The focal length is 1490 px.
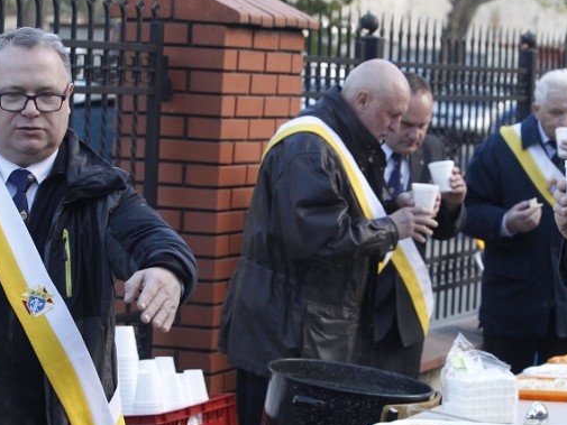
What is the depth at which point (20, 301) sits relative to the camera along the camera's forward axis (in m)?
3.92

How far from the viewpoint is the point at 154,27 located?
6.46 m

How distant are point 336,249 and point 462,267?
3904 millimetres

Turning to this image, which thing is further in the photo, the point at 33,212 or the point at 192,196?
the point at 192,196

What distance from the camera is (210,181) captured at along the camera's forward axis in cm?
654

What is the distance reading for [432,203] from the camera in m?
6.23

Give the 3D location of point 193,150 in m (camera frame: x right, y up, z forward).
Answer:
(-0.39, 0.27, 6.56)

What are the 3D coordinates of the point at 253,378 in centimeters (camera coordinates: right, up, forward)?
(-13, -69, 622)

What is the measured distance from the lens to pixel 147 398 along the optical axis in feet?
16.4

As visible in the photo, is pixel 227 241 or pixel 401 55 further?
pixel 401 55

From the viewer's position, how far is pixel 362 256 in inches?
239

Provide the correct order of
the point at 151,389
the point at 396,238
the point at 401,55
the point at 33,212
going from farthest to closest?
the point at 401,55, the point at 396,238, the point at 151,389, the point at 33,212

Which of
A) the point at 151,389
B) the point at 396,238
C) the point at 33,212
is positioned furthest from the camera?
the point at 396,238

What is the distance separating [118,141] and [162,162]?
35 centimetres

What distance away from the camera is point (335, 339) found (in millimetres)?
6146

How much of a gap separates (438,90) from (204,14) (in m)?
2.64

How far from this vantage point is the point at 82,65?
20.0ft

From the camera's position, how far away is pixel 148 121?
6.51 meters

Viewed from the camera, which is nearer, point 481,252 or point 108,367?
point 108,367

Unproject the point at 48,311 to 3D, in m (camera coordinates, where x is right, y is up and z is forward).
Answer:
(-0.61, -0.26, 3.92)

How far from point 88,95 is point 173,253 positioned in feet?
7.62

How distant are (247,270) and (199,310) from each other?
1.86 feet

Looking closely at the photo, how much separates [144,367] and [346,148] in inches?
61.5
